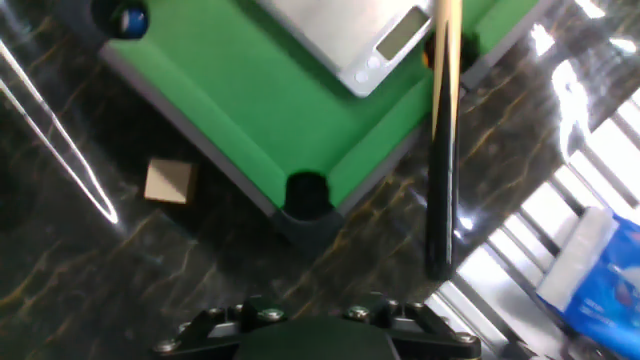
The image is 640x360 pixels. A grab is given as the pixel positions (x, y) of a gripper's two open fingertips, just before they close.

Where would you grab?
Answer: [[139, 174], [209, 185]]

